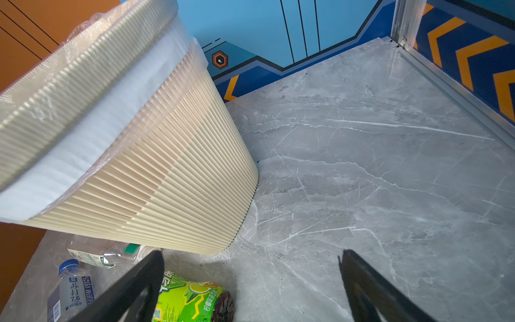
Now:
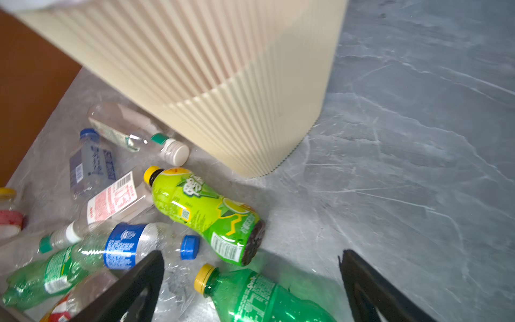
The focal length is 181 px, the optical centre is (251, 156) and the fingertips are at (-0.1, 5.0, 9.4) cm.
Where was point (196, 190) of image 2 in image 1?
[165, 284]
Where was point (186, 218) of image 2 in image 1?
[159, 317]
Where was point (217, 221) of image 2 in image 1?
[184, 308]
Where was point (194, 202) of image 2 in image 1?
[164, 297]
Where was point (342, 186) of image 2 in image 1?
[288, 233]
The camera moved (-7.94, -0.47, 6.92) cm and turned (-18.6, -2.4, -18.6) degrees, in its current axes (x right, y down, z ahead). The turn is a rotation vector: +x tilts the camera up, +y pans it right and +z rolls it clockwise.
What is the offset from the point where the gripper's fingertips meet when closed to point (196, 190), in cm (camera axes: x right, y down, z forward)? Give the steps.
Match in image 1: (165, 284)
Lens distortion: small
Without the rotation = (165, 284) rotated by (18.6, 2.4, 18.6) degrees = (162, 183)
Parallax in x = 162 − 196 = -34 px
Pixels from centre = 162 − 251 = -89 px
Depth = (focal length × move right − pixels from centre × move ahead) / parallax = (181 × (-7.94) − (-89) × 6.92) / (-34) = (-1437.14 − (-615.88)) / (-34) = -821.26 / (-34) = 24.2 cm
Right of the camera ≈ -7.3 cm
Down from the camera ≈ 4.3 cm
Offset = (right, down, depth) − fingertips = (-7.3, 4.3, 24.2) − (-0.1, 5.0, 9.4) = (-7.2, -0.7, 14.8) cm
Would the fingertips close on that exact spot? no
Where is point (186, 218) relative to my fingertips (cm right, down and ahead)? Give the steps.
Match in image 1: (159, 317)
Lens distortion: small
Without the rotation = (159, 317) rotated by (18.6, 2.4, 18.6) degrees = (153, 204)
Parallax in x = 153 − 186 = -33 px
Pixels from centre = 153 − 251 = -98 px
Depth = (focal length × move right − pixels from centre × move ahead) / parallax = (181 × (-7.94) − (-98) × 6.92) / (-33) = (-1437.14 − (-678.16)) / (-33) = -758.98 / (-33) = 23.0 cm
Right of the camera ≈ -8.3 cm
Down from the camera ≈ 7.5 cm
Offset = (right, down, depth) − fingertips = (-8.3, 7.5, 23.0) − (-0.1, 5.0, 9.4) = (-8.2, 2.5, 13.6) cm
Would the fingertips close on that exact spot? no
